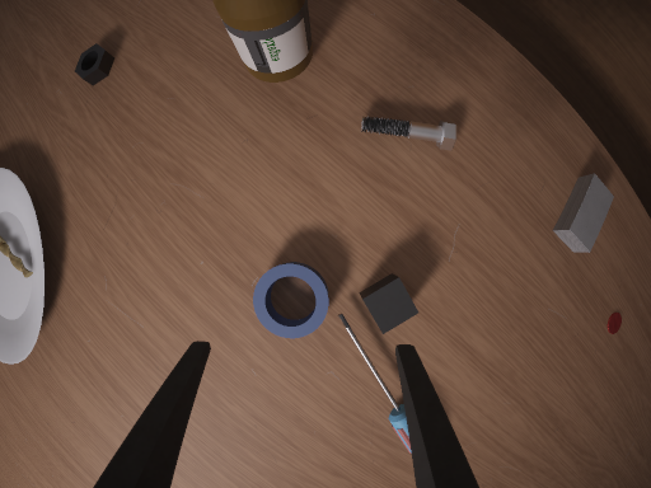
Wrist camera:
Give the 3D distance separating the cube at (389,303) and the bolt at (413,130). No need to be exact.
0.11 m
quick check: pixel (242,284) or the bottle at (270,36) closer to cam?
The bottle at (270,36)
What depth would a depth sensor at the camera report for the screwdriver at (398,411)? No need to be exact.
0.21 m
